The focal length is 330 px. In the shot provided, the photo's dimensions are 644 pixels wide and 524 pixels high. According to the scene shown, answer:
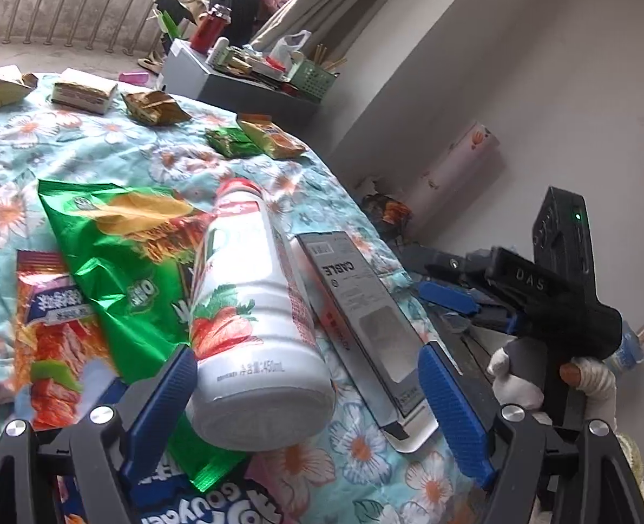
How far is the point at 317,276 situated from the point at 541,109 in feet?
5.826

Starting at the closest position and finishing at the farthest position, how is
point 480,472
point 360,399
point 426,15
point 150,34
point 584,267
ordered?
point 480,472, point 584,267, point 360,399, point 426,15, point 150,34

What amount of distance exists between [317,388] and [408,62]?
57.64 inches

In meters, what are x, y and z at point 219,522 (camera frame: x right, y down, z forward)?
(-0.051, 0.134, 0.127)

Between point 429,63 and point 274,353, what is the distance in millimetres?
1582

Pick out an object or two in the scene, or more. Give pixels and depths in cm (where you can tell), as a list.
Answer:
- grey cable box (361, 318)
- green snack bag (118, 253): 17.8 cm
- orange-red wrapper (47, 329): 13.3 cm
- white strawberry drink bottle (253, 329): 13.0 cm

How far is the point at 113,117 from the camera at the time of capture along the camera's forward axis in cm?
30.2

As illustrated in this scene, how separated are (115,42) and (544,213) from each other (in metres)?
2.430

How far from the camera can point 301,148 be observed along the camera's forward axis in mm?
511

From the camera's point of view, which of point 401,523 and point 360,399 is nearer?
point 401,523

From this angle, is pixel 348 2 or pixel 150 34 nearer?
pixel 348 2

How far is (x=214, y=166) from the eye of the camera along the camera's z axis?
1.162 feet

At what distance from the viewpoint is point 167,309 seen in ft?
0.588

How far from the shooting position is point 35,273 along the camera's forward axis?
0.148 m

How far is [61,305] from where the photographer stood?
0.478ft

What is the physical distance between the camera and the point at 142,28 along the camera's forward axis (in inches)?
61.04

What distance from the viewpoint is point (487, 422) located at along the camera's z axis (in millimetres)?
75

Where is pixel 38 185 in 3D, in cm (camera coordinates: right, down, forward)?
(-19.9, -5.5, 16.7)
